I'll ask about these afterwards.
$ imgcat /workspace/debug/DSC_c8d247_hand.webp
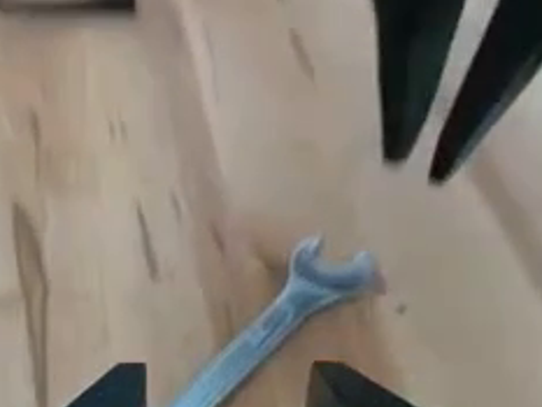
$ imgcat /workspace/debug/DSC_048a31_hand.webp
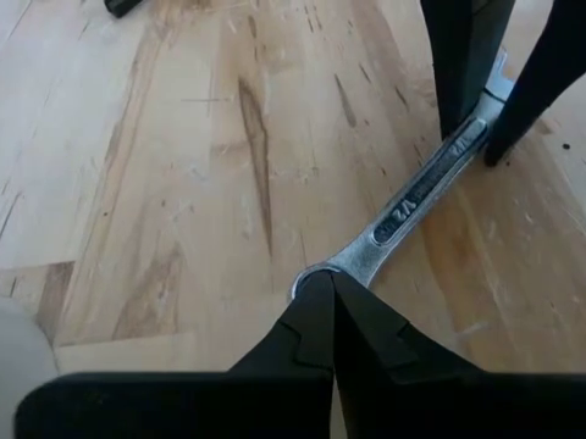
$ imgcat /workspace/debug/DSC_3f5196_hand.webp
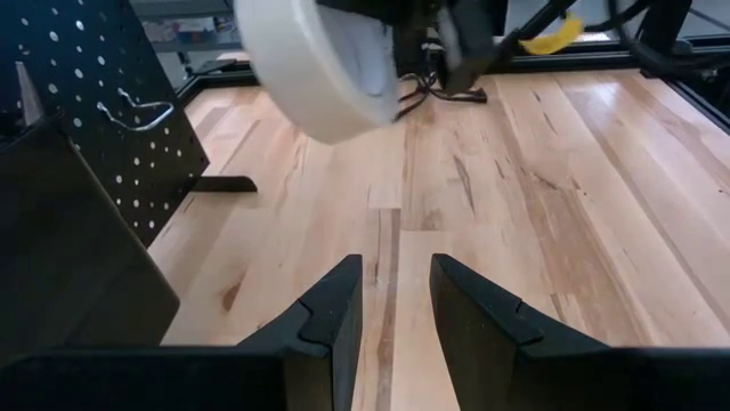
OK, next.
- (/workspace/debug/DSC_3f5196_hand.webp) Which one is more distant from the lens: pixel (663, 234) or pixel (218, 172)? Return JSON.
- {"answer": "pixel (218, 172)"}
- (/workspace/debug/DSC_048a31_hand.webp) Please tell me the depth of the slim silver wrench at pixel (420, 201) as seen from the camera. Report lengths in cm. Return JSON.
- {"answer_cm": 12.5}
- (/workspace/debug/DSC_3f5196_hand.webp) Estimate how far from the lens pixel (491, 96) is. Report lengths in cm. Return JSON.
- {"answer_cm": 52.9}
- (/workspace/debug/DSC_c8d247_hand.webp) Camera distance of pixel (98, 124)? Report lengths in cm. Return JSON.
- {"answer_cm": 30.0}
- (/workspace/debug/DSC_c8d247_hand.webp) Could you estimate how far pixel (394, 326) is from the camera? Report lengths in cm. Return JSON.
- {"answer_cm": 23.0}
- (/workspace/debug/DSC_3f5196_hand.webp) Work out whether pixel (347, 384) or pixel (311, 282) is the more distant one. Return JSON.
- {"answer": "pixel (311, 282)"}
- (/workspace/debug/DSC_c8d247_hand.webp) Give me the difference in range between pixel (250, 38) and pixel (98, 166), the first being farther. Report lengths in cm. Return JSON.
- {"answer_cm": 6.7}
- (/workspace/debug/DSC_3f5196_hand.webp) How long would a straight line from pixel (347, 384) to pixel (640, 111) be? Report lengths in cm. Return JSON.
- {"answer_cm": 54.5}
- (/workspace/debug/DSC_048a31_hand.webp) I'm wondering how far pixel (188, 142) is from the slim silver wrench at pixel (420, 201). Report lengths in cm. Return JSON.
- {"answer_cm": 9.8}
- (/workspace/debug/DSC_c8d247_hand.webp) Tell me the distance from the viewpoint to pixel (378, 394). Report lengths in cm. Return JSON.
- {"answer_cm": 9.3}
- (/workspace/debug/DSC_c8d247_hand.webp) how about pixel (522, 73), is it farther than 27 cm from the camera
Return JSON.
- {"answer": false}
